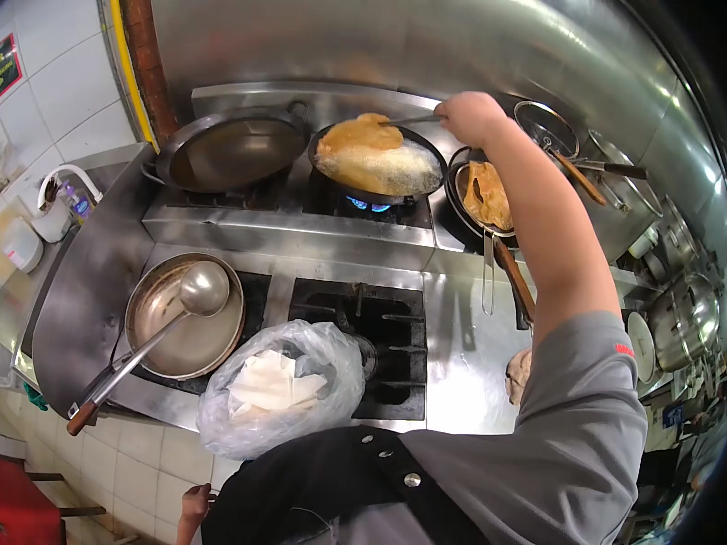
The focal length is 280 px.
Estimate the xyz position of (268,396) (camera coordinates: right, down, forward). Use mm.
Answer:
(-164, 220, 440)

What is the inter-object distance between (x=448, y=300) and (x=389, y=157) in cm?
37.8

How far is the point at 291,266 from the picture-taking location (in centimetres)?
66.2

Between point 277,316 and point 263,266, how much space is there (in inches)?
5.31

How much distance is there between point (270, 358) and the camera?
52.0 centimetres

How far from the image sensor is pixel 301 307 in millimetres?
605

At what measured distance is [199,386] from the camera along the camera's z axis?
466 millimetres

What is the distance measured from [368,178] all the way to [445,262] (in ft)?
1.01

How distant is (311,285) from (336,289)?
0.193ft

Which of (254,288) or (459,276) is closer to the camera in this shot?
(254,288)

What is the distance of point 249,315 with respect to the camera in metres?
0.57

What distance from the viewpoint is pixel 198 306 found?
0.54m

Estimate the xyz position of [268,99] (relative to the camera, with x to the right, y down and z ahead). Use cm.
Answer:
(-27.1, -53.0, 69.2)

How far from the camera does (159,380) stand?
1.458 feet

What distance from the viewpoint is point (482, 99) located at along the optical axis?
0.31m

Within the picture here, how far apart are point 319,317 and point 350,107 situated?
72.3 centimetres

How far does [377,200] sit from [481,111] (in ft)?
1.09

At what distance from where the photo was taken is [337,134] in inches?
19.64

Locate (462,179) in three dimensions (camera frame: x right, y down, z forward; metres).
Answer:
(0.271, -0.246, 0.688)
